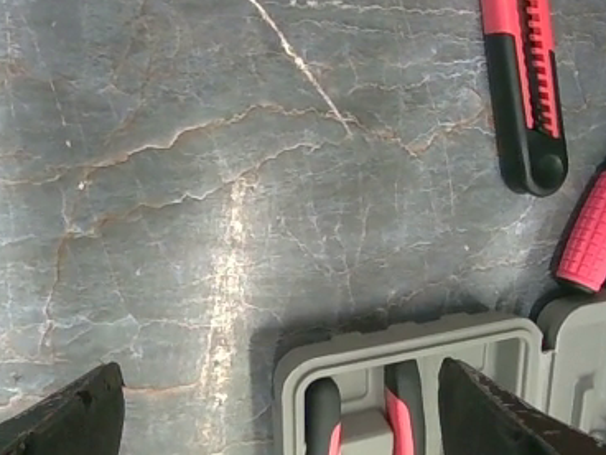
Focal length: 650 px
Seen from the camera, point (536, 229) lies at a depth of 11.8 in.
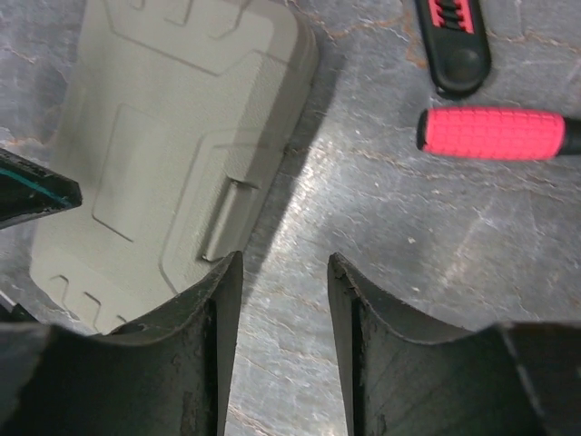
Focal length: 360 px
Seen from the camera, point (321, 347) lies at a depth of 8.2 in.
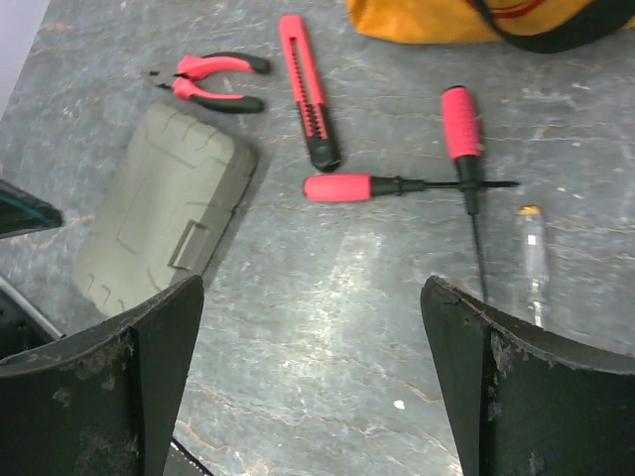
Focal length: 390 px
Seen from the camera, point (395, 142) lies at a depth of 12.5 in.
